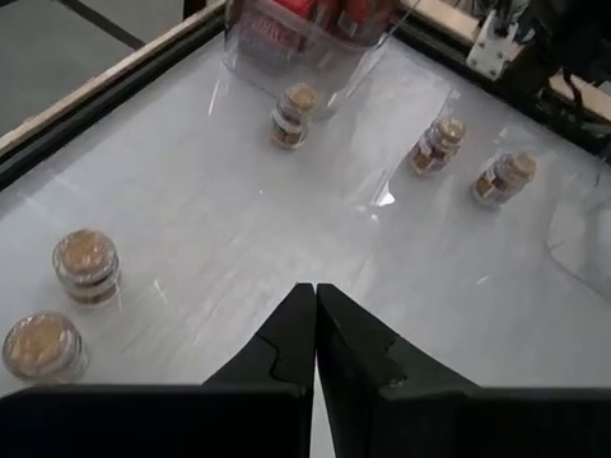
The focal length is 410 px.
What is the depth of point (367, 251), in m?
0.40
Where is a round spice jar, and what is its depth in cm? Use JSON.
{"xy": [87, 256], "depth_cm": 26.5}
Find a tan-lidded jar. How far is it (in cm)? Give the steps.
Location: (508, 176)
Endpoints: (481, 202), (528, 155)
Span in the image = sqrt((528 - 481)**2 + (202 - 155)**2) = 66 px
Real span ~ 6.8 cm
Distance from the camera = focal length * real span / span in the image = 410 * 6.8 / 66 = 42.2 cm
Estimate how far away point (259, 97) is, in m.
0.47
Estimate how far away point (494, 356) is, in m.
0.37
